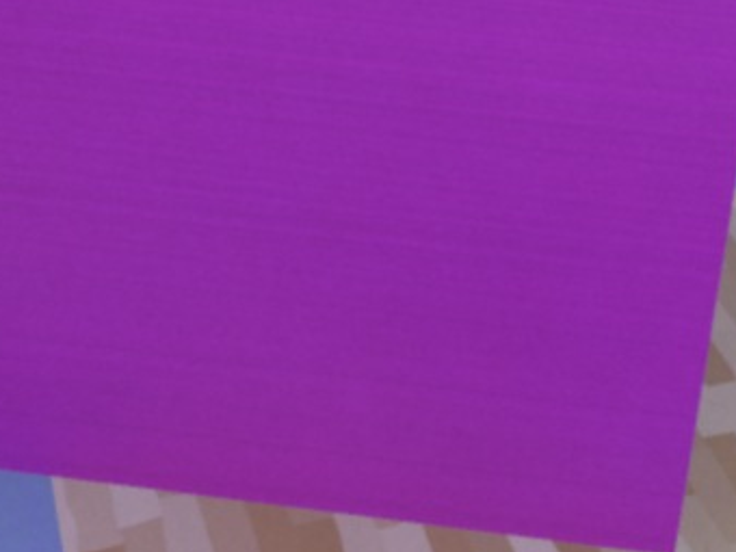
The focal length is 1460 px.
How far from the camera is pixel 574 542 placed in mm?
434

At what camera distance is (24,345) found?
431 mm

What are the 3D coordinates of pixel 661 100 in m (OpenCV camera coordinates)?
(0.069, -0.041, 0.339)

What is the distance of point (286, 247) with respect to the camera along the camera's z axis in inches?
15.31

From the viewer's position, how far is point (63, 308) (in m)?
0.419

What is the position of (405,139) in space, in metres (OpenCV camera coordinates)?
(0.009, -0.034, 0.360)

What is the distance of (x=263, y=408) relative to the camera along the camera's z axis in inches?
16.79

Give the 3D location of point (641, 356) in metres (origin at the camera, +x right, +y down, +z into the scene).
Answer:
(0.073, 0.021, 0.386)

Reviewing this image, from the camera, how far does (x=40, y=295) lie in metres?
0.417

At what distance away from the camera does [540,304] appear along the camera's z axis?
1.254 ft

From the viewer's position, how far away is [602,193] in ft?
1.173

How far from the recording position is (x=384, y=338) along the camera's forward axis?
0.401 metres
